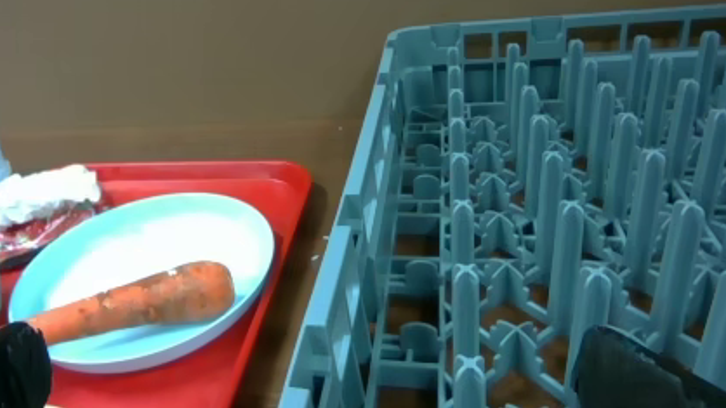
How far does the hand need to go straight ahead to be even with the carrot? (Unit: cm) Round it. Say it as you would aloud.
nineteen centimetres
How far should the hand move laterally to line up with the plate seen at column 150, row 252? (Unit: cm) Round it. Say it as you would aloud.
thirteen centimetres left
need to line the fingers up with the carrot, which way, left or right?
left
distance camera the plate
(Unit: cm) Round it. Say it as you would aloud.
forty-four centimetres
